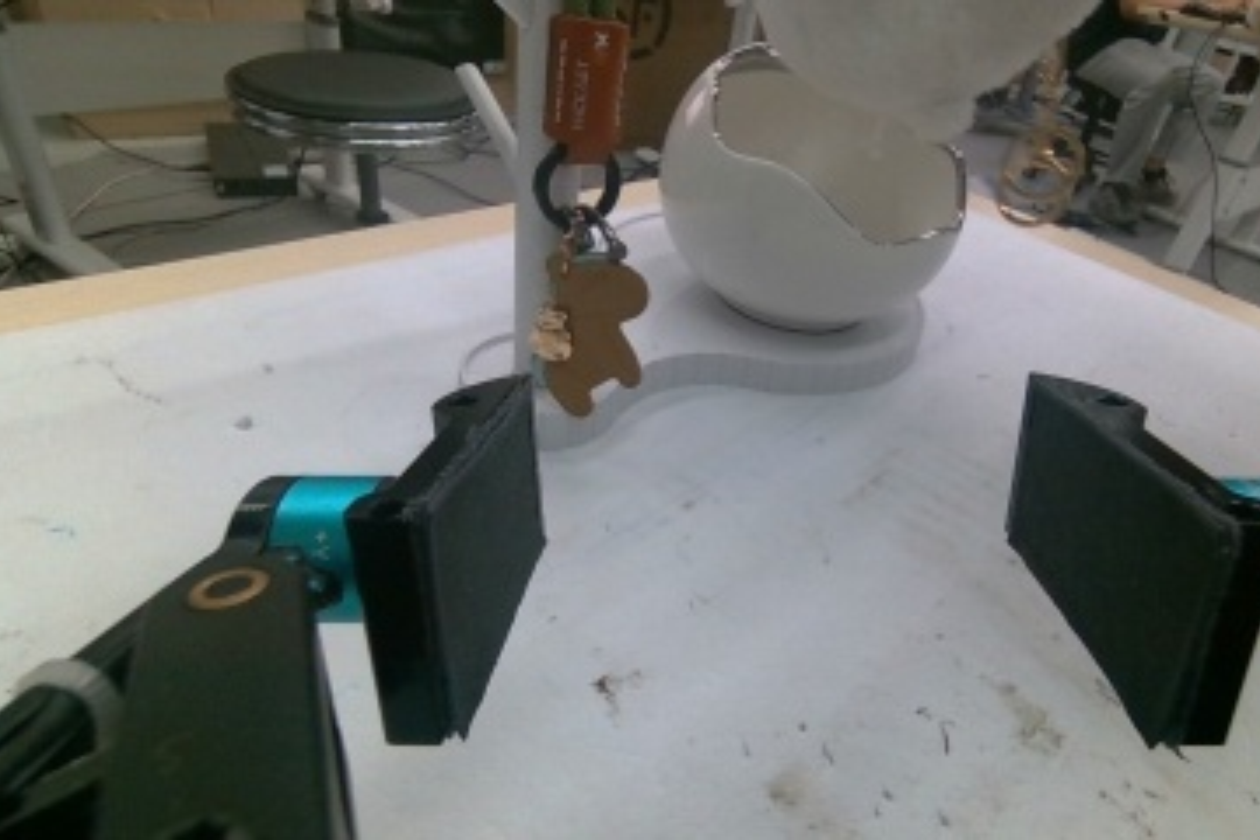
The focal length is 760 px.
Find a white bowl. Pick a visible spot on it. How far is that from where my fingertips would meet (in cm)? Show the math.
Where the fingertips would meet: at (780, 462), depth ~ 11.2 cm
White bowl: at (817, 201), depth ~ 27.6 cm
Ahead = object depth - fingertip depth = 27.6 - 11.2 = 16.4 cm
Right of the fingertips ~ 2.9 cm
Down from the fingertips ~ -8.5 cm
Total distance = sqrt(ahead**2 + right**2 + down**2) = sqrt(16.4**2 + 2.9**2 + (-8.5)**2) = 18.7 cm
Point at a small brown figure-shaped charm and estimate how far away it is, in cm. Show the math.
Position in the image: (600, 299)
Edges: (596, 257), (596, 383)
Size in the image = 383 - 257 = 126 px
Actual size ~ 4.1 cm
Depth = focal length * actual size / size in the image = 760 * 4.1 / 126 = 24.7 cm
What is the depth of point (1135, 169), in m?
3.063
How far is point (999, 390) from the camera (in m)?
0.358
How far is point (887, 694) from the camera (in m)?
0.203
